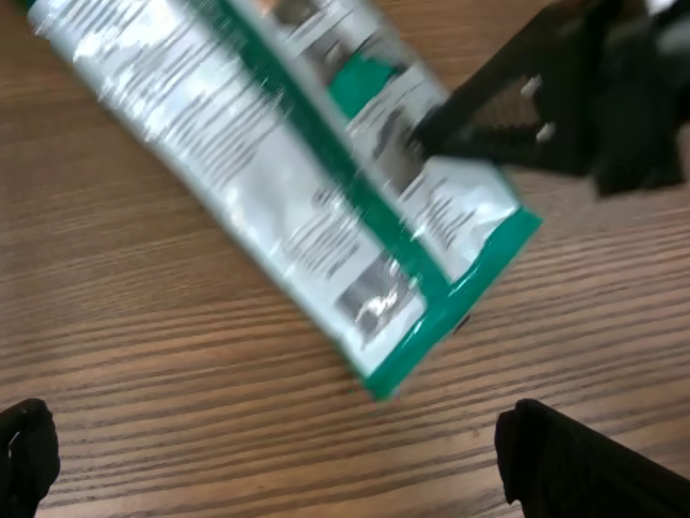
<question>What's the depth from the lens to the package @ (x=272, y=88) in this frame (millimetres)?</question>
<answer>237 millimetres</answer>
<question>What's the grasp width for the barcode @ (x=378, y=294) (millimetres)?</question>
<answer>37 millimetres</answer>
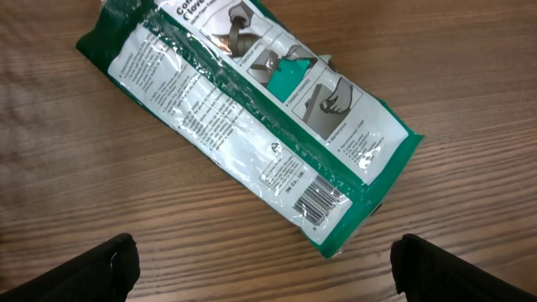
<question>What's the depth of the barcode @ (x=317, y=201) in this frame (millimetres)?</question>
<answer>232 millimetres</answer>
